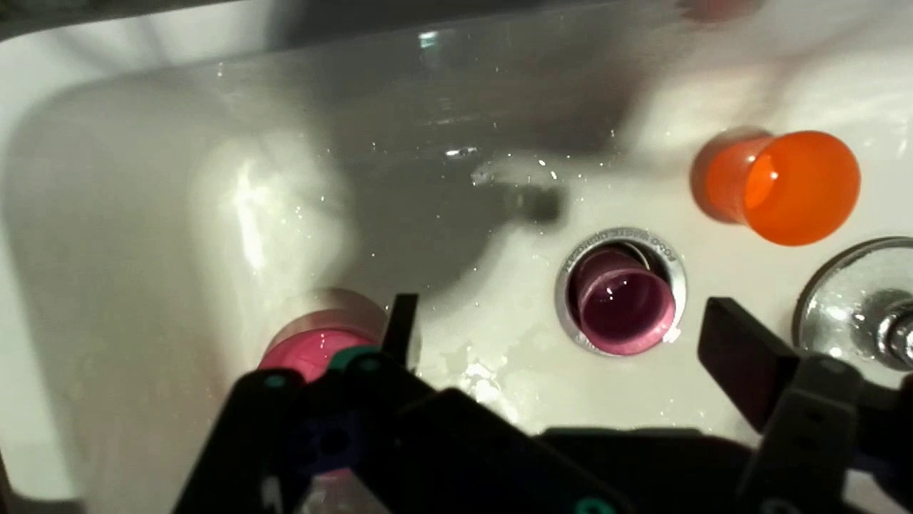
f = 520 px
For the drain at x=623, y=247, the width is 11.1 centimetres.
